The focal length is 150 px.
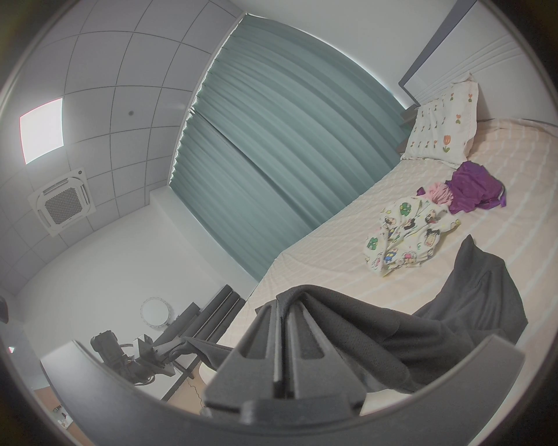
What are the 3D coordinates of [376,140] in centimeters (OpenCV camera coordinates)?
(95.3, -80.3, 118.3)

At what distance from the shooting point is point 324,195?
1.632 metres

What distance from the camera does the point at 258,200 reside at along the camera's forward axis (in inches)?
79.73

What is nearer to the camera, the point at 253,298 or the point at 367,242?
the point at 367,242

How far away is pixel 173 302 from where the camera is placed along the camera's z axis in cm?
203.9

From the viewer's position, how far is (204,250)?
8.456 ft

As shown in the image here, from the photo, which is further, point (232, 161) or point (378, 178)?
point (232, 161)

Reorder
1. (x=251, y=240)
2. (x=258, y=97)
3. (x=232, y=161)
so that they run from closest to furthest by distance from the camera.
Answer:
(x=258, y=97)
(x=232, y=161)
(x=251, y=240)

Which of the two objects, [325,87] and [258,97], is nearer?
[325,87]

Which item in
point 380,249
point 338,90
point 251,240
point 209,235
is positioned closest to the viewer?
point 380,249

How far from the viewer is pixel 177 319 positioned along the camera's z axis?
5.677 ft

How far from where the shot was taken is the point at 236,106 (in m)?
1.535

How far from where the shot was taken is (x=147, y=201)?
8.371 feet

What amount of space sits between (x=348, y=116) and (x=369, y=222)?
1.152m

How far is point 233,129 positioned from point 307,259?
1.778 metres

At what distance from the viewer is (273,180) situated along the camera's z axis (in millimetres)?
1796

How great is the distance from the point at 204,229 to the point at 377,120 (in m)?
3.148

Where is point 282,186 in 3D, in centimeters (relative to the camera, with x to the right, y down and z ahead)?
(4.7, -44.3, 178.2)

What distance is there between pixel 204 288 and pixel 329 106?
3264mm

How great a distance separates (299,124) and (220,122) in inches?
42.99

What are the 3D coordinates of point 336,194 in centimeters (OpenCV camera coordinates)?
(64.2, -31.5, 157.3)

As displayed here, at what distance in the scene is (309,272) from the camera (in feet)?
2.728

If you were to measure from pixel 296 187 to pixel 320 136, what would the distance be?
0.609 meters
